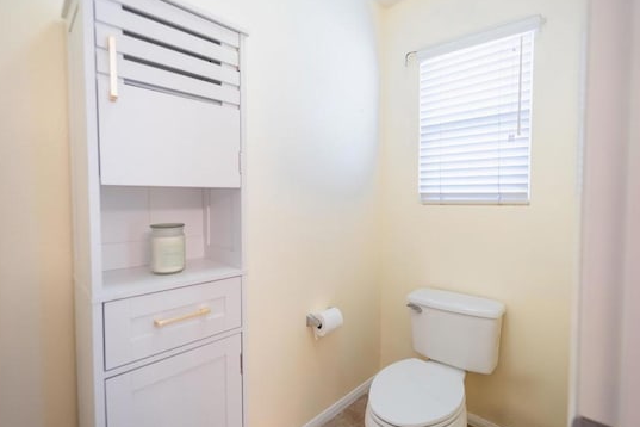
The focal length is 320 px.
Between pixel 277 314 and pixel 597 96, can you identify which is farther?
pixel 277 314

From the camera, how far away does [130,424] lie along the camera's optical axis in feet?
3.09

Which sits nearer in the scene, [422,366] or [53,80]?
[53,80]

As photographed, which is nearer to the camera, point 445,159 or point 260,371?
point 260,371

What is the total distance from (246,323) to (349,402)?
114 cm

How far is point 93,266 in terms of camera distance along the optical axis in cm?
88

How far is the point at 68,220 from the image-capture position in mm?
1091

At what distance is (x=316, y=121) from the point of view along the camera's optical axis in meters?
1.65

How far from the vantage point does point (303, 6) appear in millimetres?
1572

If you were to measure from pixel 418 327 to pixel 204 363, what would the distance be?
42.9 inches

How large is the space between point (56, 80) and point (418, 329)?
182 centimetres

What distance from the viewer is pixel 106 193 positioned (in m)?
1.12

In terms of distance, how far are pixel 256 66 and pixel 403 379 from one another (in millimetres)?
1538

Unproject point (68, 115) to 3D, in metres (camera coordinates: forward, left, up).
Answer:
(1.07, 0.81, 0.32)

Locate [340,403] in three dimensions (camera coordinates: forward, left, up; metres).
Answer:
(1.87, -0.12, -1.11)

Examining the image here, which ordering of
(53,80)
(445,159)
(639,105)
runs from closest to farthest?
1. (639,105)
2. (53,80)
3. (445,159)

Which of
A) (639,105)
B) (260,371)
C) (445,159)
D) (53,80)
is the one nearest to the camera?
(639,105)

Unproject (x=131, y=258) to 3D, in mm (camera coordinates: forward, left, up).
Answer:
(1181, 673, -160)

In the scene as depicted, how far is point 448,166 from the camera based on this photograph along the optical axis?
1.76 meters

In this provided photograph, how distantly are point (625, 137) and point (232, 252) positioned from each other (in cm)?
112

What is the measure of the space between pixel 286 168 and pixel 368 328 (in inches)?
46.7

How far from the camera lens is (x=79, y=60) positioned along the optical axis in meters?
0.90

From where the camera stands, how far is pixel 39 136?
1032mm
